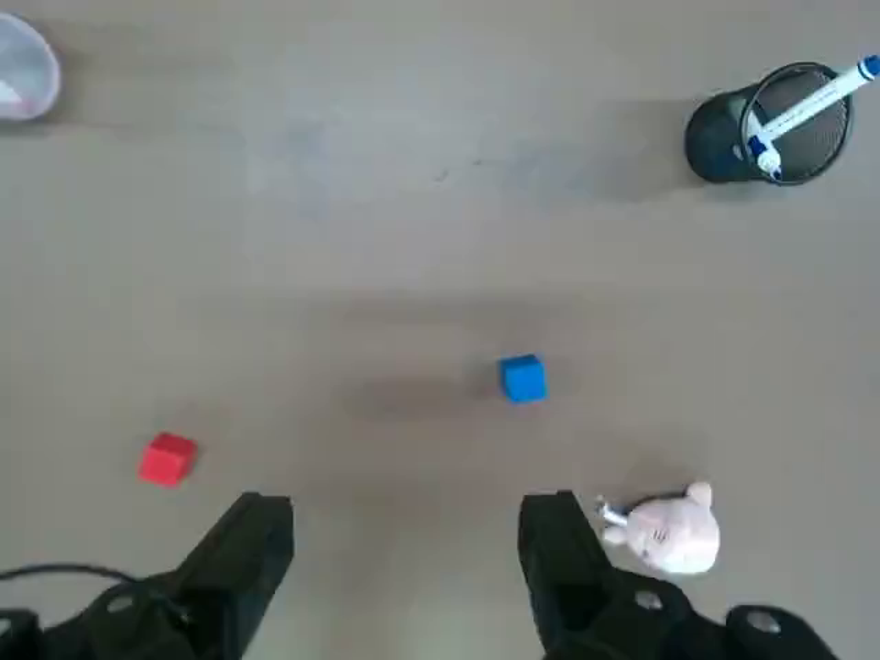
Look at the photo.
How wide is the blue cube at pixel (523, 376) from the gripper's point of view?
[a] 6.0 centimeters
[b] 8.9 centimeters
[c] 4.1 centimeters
[c] 4.1 centimeters
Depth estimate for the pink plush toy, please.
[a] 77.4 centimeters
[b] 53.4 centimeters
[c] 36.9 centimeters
[b] 53.4 centimeters
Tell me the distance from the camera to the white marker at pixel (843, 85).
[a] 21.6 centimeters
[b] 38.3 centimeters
[b] 38.3 centimeters
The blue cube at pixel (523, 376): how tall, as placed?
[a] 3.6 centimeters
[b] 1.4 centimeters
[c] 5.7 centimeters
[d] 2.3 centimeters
[a] 3.6 centimeters
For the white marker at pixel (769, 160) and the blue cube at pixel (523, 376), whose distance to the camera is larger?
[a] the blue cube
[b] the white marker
[a] the blue cube
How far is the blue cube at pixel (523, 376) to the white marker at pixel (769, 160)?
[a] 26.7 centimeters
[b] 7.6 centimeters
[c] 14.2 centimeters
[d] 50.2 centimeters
[a] 26.7 centimeters
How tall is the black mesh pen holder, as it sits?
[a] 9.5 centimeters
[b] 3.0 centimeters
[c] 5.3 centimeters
[a] 9.5 centimeters
